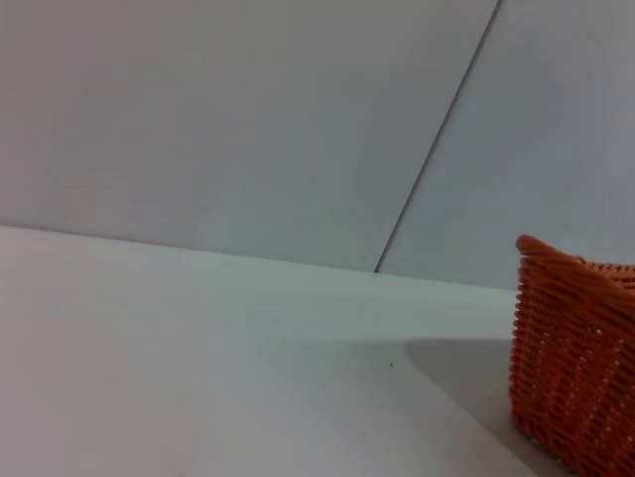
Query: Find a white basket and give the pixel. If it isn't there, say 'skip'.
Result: skip
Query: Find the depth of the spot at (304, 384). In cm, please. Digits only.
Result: 31.2
